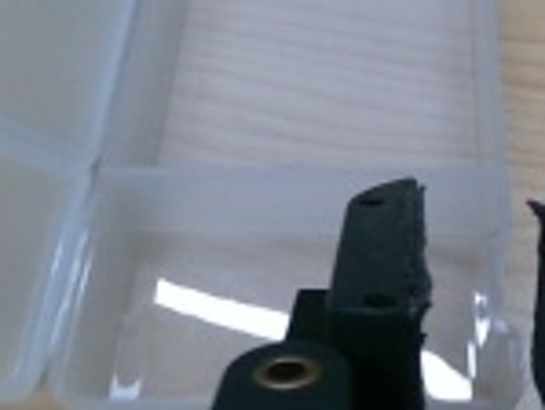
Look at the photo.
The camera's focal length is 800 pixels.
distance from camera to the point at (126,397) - 14.5 cm
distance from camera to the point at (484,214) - 15.3 cm
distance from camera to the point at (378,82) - 17.5 cm
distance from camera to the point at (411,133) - 16.6 cm
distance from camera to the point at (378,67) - 17.7 cm
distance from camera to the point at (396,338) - 7.5 cm
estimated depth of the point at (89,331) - 15.1 cm
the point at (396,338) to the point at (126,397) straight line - 8.2 cm
